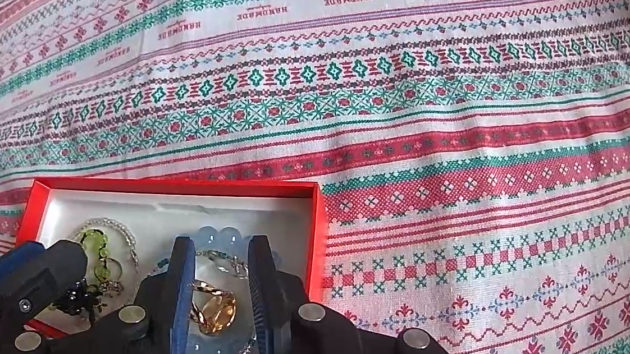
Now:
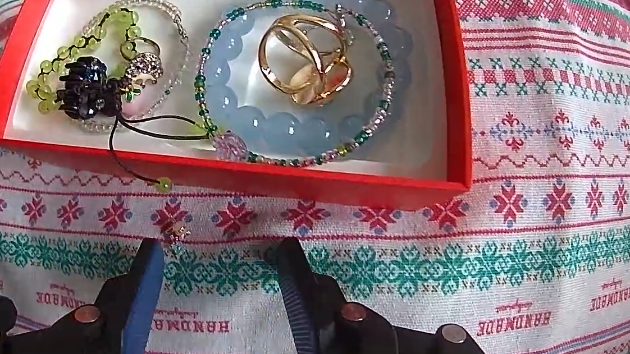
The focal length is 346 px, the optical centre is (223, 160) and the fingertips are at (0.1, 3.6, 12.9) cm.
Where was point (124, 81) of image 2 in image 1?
[95, 299]
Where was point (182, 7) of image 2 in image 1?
[136, 237]
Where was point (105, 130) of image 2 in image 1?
[87, 320]
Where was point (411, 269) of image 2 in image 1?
out of view
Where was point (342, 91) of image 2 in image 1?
[230, 325]
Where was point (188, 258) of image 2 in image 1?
out of view
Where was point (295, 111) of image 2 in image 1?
[201, 334]
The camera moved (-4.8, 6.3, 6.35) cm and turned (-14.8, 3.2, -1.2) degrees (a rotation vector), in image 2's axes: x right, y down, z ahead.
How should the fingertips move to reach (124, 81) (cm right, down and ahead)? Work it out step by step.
Match in image 1: (95, 299)
Lens distortion: too large to triangulate
Depth ≈ 12.9 cm
Right of the camera ≈ -3.9 cm
Down from the camera ≈ -3.1 cm
From the fingertips = (right, down, depth) - fingertips = (-3.9, -3.1, 12.9) - (0.1, 3.6, 12.9) = (-4.0, -6.7, 0.0) cm
Between the fingers? no
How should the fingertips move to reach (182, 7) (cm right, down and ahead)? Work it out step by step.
Match in image 1: (136, 237)
Lens distortion: too large to triangulate
Depth ≈ 14.7 cm
Right of the camera ≈ -1.9 cm
Down from the camera ≈ -7.0 cm
From the fingertips = (right, down, depth) - fingertips = (-1.9, -7.0, 14.7) - (0.1, 3.6, 12.9) = (-2.0, -10.6, 1.8) cm
Between the fingers? no
